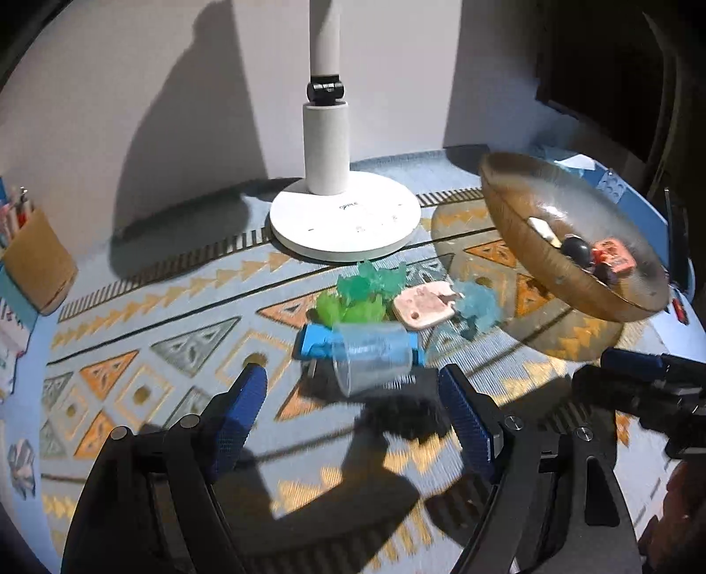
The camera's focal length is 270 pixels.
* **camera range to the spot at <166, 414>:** 5.6 in
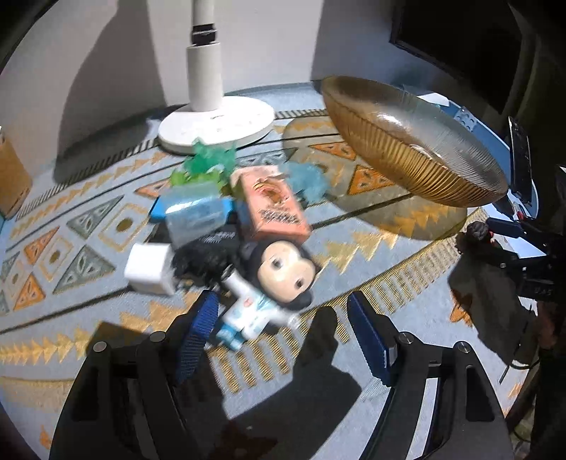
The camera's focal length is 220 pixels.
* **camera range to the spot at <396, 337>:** 2.7 in
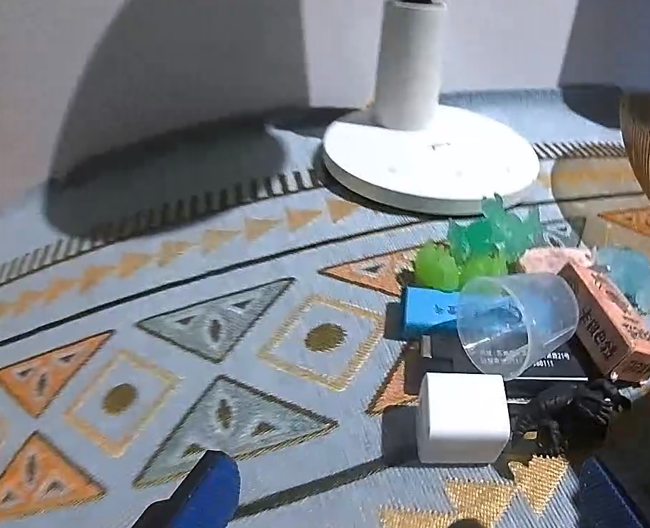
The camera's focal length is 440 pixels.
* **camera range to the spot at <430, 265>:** 7.9 in
